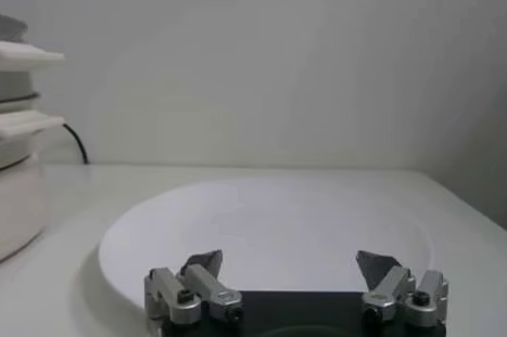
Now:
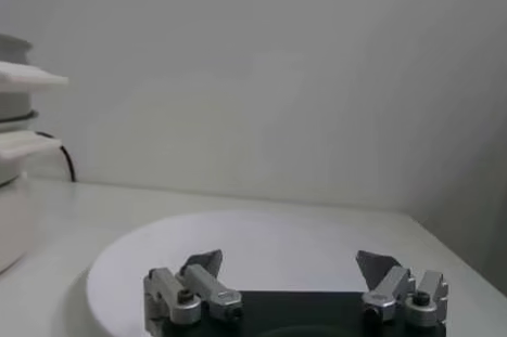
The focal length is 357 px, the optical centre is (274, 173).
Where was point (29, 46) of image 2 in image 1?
[24, 25]
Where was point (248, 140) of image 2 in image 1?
[253, 107]
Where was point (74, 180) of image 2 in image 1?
[86, 162]
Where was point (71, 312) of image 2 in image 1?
[92, 280]
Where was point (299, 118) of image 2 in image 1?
[303, 80]
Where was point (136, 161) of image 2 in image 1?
[145, 138]
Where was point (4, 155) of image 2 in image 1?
[10, 132]
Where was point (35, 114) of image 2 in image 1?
[38, 95]
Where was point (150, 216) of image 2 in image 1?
[162, 189]
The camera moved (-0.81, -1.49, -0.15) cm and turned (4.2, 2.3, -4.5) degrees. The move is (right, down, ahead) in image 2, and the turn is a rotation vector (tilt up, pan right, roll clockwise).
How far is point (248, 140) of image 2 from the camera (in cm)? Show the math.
Same point in image 1: (253, 107)
Lens distortion: small
Without the rotation = (253, 107) rotated by (-4.2, -2.3, 4.5) degrees = (243, 132)
Shift in y = 132 - 140 = -8 px, too small to triangulate
Estimated depth ~ 63.7 cm
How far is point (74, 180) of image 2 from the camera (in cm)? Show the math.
Same point in image 1: (86, 162)
Lens distortion: small
Without the rotation = (86, 162) rotated by (-4.2, -2.3, 4.5) degrees = (68, 173)
Shift in y = 173 - 180 = -7 px, too small to triangulate
Estimated depth ~ 63.7 cm
